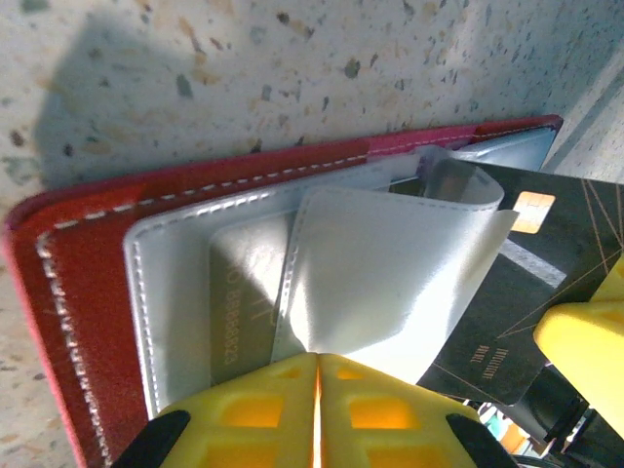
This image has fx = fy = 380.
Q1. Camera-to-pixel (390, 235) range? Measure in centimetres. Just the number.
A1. 7.4

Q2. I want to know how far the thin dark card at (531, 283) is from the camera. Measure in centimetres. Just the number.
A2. 10.5

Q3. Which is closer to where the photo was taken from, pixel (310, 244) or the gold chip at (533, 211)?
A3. pixel (310, 244)

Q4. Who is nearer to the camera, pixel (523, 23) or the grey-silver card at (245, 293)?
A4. grey-silver card at (245, 293)

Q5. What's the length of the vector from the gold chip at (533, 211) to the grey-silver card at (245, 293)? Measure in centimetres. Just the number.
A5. 7.4

